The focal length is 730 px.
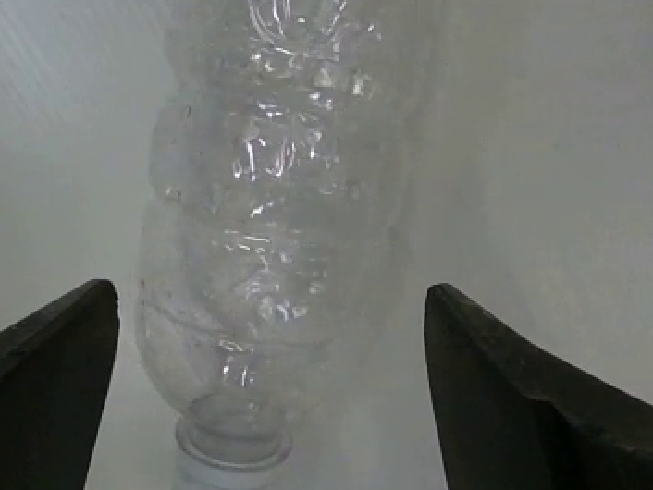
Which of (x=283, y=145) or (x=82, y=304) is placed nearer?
(x=82, y=304)

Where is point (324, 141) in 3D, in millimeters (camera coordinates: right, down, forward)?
(-1, -30, 208)

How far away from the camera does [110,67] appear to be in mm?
206

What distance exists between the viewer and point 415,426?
23.8 cm

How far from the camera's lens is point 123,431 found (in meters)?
0.24

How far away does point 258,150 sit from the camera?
207 mm

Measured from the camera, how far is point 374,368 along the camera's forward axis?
9.15 inches

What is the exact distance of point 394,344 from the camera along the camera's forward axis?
0.755 ft

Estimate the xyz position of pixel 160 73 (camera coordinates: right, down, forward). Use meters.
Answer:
(-0.048, -0.050, 0.207)

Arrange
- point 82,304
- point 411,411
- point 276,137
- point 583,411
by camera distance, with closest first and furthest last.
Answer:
point 583,411 → point 82,304 → point 276,137 → point 411,411

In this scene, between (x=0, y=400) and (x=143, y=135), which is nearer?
(x=0, y=400)

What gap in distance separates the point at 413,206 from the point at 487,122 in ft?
0.11

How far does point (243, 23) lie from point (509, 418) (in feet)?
0.47

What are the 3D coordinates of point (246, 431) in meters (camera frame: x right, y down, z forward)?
(-0.021, 0.049, 0.192)

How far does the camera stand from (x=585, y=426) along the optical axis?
0.256 ft

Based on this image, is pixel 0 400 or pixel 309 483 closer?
pixel 0 400

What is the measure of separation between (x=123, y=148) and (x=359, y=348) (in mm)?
95

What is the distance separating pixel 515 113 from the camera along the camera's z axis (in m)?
0.21

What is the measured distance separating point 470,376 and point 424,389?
0.410 feet

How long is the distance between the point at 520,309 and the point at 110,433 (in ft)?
0.45

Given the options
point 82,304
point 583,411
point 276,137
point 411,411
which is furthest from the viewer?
point 411,411

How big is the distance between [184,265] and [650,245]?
0.457ft

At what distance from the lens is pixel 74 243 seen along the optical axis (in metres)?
0.22
